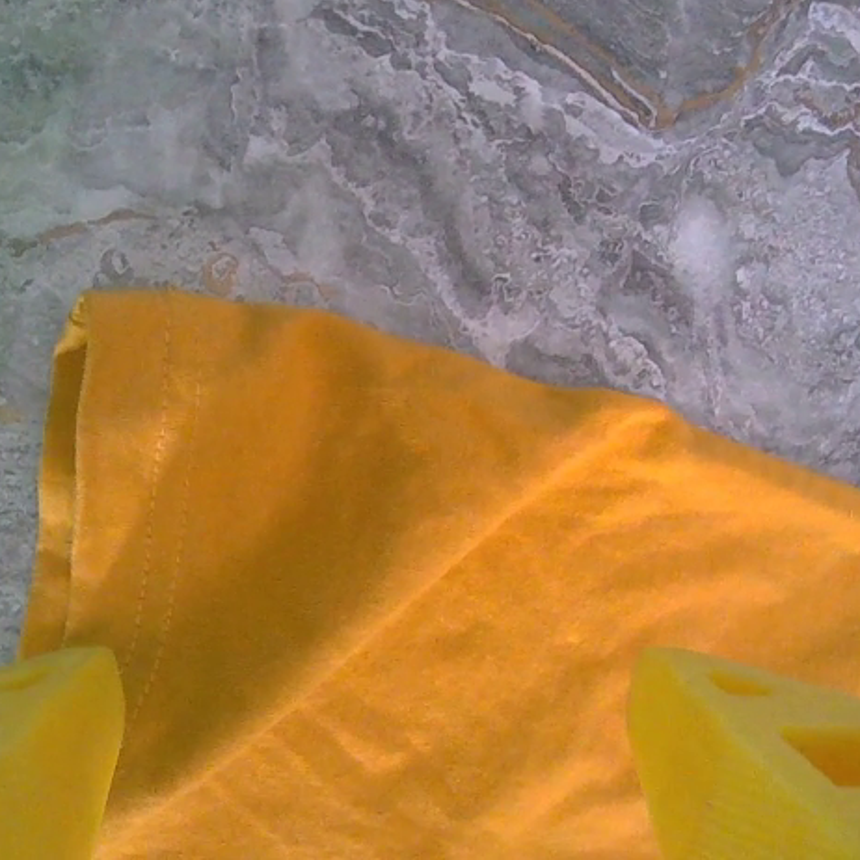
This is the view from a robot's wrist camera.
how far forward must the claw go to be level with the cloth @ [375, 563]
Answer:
around 2 in
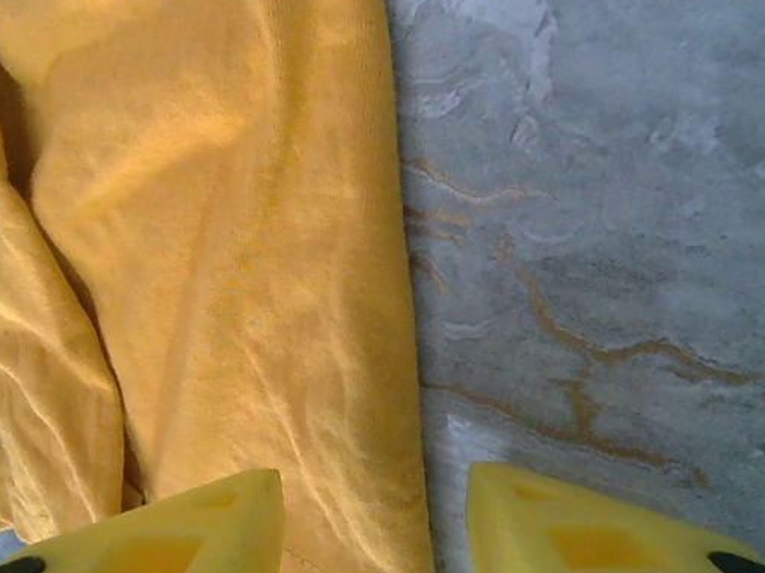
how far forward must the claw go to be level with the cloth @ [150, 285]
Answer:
around 2 in
